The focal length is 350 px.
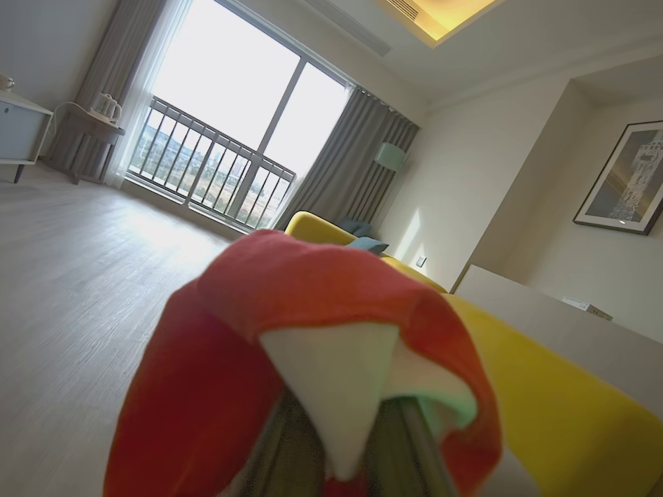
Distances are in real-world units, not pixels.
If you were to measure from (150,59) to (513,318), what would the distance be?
327.4cm

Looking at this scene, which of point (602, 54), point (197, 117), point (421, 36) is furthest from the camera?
point (197, 117)

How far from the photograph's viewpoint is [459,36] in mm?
2491

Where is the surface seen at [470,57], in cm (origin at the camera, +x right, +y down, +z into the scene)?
(108.4, -149.1, 262.1)

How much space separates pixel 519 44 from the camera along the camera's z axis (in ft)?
7.19

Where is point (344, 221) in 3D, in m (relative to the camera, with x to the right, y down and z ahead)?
(0.138, -0.273, 3.515)

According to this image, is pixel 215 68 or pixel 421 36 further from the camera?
pixel 215 68

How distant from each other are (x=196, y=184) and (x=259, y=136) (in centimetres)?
80.3

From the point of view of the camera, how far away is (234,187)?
3535mm

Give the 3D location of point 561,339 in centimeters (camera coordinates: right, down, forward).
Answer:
(91.0, 36.0, 132.3)

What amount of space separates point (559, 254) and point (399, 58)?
8.184 ft

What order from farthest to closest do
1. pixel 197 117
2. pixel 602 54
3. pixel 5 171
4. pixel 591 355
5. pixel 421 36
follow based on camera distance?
pixel 197 117, pixel 421 36, pixel 5 171, pixel 602 54, pixel 591 355

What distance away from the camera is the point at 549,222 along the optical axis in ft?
5.96

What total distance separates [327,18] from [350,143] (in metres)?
1.21

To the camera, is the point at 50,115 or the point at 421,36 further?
the point at 421,36

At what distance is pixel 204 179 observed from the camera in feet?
11.22

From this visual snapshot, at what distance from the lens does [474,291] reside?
1882mm

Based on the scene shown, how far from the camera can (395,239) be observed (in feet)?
9.78

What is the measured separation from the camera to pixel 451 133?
2958mm

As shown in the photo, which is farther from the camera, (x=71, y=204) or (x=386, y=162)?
(x=386, y=162)

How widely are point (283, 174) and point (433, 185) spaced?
1.61m

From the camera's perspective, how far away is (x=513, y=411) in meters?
1.06

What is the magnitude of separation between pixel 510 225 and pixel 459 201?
457mm
